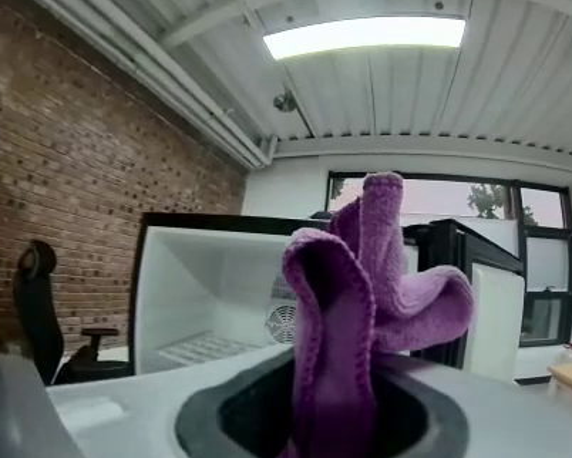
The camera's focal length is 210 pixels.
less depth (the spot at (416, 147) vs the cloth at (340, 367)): cloth at (340, 367)
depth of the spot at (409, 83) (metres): 1.39
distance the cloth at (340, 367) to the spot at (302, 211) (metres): 2.44
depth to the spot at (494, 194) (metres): 1.79
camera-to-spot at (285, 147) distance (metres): 2.60
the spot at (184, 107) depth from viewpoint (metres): 1.69
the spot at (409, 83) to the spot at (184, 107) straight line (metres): 1.88
